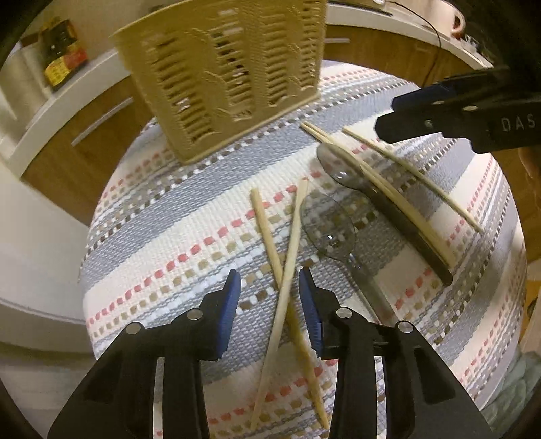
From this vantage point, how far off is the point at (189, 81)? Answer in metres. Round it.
0.12 m

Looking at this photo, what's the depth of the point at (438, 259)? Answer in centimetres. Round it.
13 cm

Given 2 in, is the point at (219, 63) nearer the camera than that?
nope

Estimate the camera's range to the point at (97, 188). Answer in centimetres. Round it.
33 cm

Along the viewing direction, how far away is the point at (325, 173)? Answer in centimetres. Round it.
17 cm

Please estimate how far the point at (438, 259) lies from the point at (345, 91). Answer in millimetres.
227 mm

